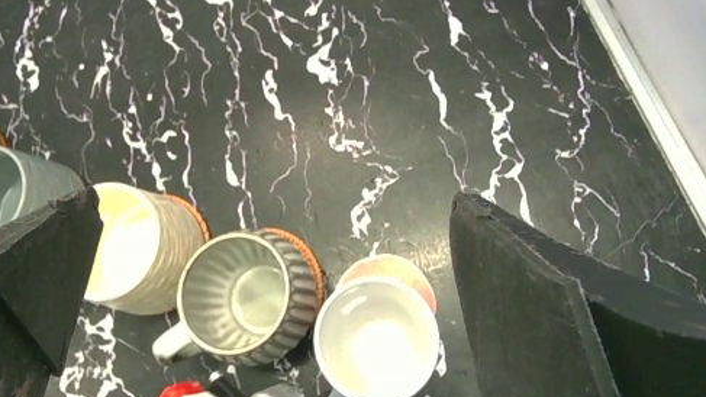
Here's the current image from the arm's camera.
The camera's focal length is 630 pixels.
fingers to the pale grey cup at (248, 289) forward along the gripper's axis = 15.5 centimeters
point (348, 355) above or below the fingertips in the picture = Below
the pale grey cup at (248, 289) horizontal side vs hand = Left
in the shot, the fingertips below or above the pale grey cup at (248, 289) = Above
